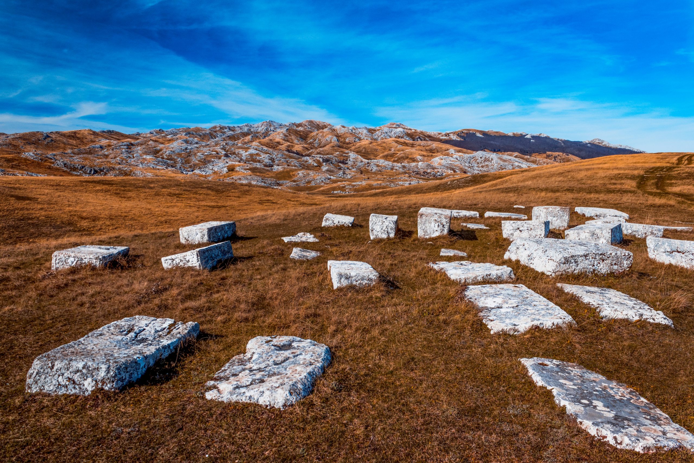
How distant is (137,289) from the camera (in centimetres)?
895

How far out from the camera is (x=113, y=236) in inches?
786

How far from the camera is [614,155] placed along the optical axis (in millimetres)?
49219

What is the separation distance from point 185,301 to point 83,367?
375 cm

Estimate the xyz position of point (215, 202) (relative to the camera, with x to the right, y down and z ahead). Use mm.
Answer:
(-17881, -3957, 41594)

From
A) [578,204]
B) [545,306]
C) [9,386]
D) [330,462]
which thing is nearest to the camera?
[330,462]

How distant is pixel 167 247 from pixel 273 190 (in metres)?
42.8

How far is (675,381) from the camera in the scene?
15.4 ft

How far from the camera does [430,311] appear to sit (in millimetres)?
7344

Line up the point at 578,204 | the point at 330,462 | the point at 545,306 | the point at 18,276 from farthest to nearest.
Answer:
the point at 578,204 > the point at 18,276 > the point at 545,306 > the point at 330,462

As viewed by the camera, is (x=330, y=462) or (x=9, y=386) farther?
(x=9, y=386)

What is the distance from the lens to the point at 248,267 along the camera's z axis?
451 inches

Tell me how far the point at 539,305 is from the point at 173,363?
764 centimetres

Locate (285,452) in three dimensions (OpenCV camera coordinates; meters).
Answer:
(-0.72, 2.58, 3.57)

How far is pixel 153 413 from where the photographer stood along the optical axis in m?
4.18

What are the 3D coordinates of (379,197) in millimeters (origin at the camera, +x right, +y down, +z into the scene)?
(4136, -4362, 39250)

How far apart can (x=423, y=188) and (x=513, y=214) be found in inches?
1097

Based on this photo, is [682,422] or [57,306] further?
[57,306]

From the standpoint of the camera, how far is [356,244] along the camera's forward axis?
14781 millimetres

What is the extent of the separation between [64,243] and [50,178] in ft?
128

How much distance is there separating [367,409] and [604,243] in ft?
41.5

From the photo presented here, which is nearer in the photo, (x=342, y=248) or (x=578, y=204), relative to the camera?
(x=342, y=248)

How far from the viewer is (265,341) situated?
593 centimetres
